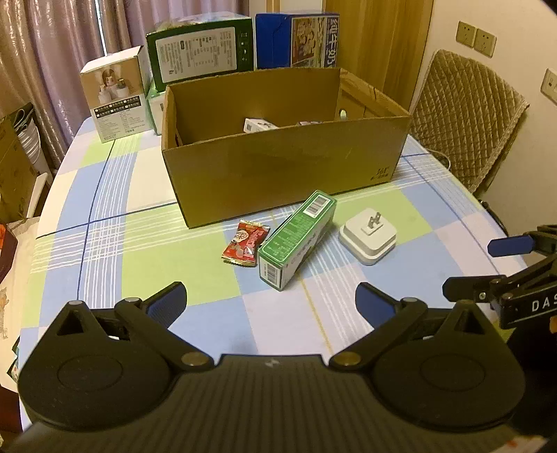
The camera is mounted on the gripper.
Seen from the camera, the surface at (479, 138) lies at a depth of 63.1 centimetres.
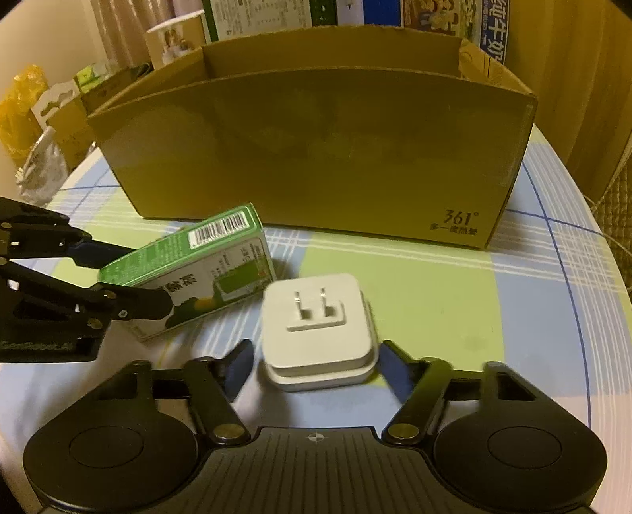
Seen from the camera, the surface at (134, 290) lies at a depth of 14.3 centimetres.
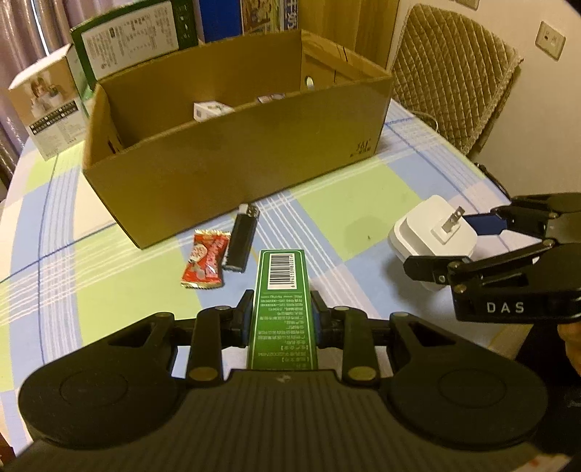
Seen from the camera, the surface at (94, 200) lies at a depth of 31.9 centimetres.
